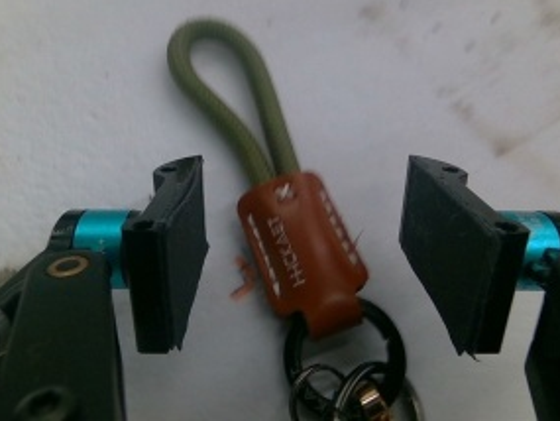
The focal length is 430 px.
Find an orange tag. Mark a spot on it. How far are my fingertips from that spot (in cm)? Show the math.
Where the fingertips would meet: at (303, 213), depth ≈ 11.4 cm
Orange tag: at (311, 268), depth ≈ 10.1 cm
Forward = object depth − fingertip depth = 10.1 − 11.4 = -1.3 cm
Right of the fingertips ≈ 0.1 cm
Down from the fingertips ≈ 1.2 cm
Total distance = √(forward² + right² + down²) = √((-1.3)² + 0.1² + 1.2²) = 1.8 cm
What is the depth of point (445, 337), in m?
0.108
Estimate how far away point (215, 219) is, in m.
0.119
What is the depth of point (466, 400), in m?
0.102
